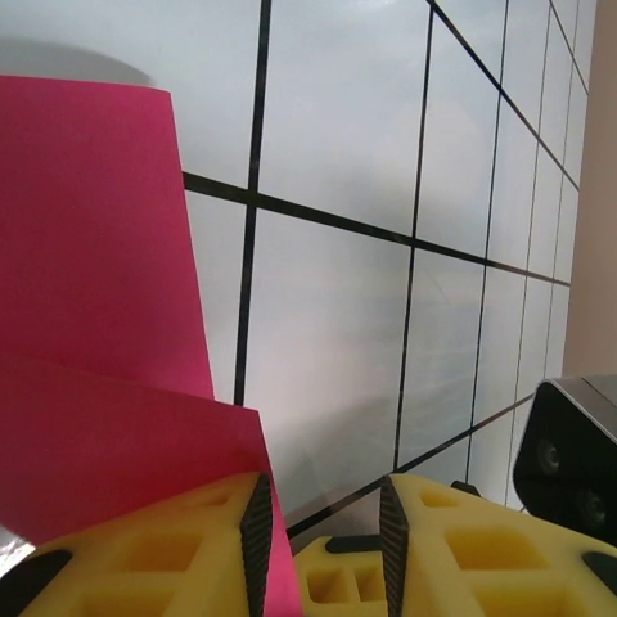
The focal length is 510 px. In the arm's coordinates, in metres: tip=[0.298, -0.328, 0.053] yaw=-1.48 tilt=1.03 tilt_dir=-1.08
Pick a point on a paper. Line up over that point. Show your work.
Paper: pixel (39, 257)
Where the gripper would land: (167, 446)
Offset right in the picture ~ -0.030 m
Offset up in the picture ~ 0.044 m
Picture right, in the arm's axes = (cos(yaw), sin(yaw)) = (cos(-1.48), sin(-1.48)) = (0.091, -0.996)
Picture up, in the arm's axes = (-sin(yaw), cos(yaw)) = (0.996, 0.091)
Move = offset right * picture right + offset up * picture up = -0.030 * (0.091, -0.996) + 0.044 * (0.996, 0.091) = (0.041, 0.034) m
Target = tip + move = (0.298, -0.328) + (0.041, 0.034) = (0.339, -0.294) m
Distance to move = sqrt(0.041**2 + 0.034**2) = 0.053 m
Lined up before moving (within 0.02 m)? 0.053 >= 0.02, so no
